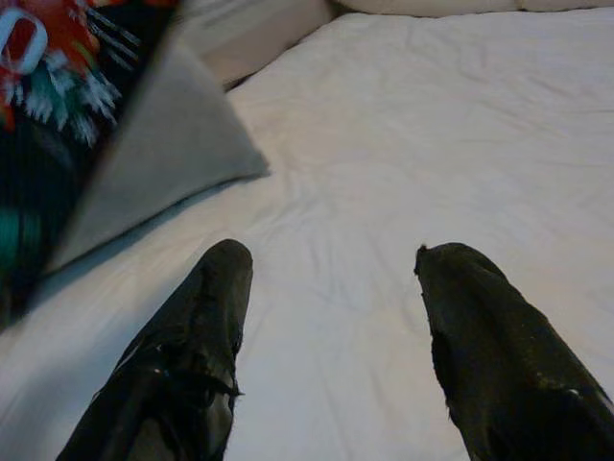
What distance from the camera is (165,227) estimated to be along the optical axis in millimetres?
417

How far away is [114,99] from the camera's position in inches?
8.23

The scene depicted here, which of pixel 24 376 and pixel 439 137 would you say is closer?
pixel 24 376

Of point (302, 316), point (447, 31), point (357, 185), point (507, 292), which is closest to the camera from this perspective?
point (507, 292)

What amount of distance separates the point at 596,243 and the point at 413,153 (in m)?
0.218

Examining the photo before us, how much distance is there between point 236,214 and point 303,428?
23.4 cm

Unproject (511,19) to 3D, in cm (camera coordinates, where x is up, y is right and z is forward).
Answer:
(46.1, 45.8, 85.9)

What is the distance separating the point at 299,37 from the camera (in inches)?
35.16

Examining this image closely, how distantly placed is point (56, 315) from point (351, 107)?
0.476 m

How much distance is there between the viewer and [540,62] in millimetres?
669

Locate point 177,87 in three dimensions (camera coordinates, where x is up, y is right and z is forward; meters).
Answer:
(0.139, -0.126, 0.386)

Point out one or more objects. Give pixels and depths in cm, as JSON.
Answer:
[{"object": "mattress", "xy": [460, 144], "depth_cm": 50.2}]

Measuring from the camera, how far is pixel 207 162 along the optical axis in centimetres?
42.4

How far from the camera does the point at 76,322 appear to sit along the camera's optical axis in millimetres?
340

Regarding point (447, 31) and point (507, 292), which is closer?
point (507, 292)

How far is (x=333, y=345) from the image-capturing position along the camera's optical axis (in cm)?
30.0

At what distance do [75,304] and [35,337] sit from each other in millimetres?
38

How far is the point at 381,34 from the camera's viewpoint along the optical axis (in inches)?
34.02
